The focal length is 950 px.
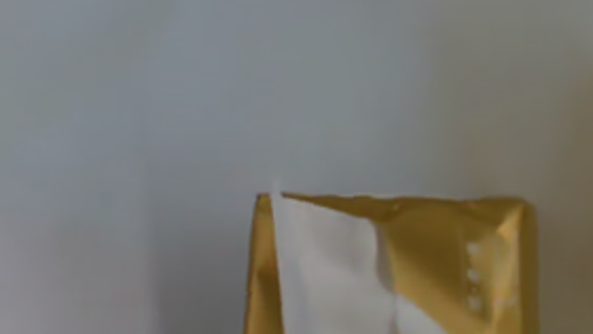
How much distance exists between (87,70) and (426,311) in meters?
0.182

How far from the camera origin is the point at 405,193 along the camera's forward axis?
0.345 meters

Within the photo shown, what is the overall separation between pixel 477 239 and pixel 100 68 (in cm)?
17.9

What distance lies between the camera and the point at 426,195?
343 mm

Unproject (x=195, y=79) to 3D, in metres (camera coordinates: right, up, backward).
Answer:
(-0.039, 0.034, -0.374)

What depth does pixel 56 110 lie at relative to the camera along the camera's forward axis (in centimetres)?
38.6

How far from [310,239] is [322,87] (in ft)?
0.310

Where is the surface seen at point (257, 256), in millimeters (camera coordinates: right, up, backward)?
(-12, -28, -302)

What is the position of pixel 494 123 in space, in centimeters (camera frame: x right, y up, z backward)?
(7.1, 1.6, -34.1)

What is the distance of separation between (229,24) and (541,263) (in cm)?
14.9

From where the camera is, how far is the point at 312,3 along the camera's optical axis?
36.7 cm

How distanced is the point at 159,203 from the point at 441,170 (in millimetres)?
109

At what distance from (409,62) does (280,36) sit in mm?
51

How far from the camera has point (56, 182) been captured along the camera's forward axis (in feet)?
1.250

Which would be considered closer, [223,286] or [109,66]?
[223,286]

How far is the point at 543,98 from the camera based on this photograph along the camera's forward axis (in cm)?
33.8

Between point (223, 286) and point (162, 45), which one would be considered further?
point (162, 45)

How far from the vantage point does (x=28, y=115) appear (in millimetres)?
389

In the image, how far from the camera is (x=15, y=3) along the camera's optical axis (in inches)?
15.74

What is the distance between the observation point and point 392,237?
28.6 centimetres
